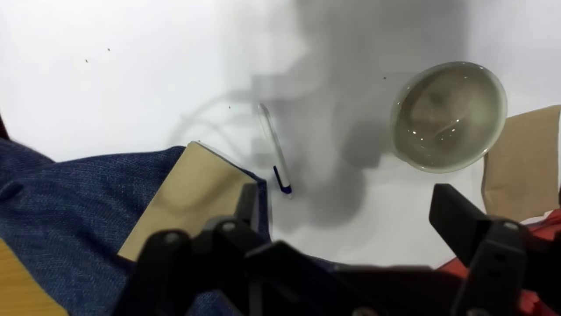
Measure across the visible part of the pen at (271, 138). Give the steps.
Actual span ≈ 13.7 cm
Edges: (262, 104), (288, 197)
Span in pixels = √((288 - 262)² + (197 - 104)²) = 97 px
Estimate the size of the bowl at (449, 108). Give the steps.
Actual span ≈ 13.1 cm
Edges: (391, 117), (505, 117)
Span in pixels = 505 - 391 = 114 px
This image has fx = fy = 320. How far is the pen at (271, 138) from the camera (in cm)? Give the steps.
Depth = focal length × actual span / span in pixels = 320 × 13.7 / 97 = 45.2 cm
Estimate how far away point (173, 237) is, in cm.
10.6
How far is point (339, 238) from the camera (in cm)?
48.7
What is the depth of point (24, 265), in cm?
43.6
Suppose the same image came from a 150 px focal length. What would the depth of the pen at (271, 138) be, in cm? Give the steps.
Depth = focal length × actual span / span in pixels = 150 × 13.7 / 97 = 21.2 cm
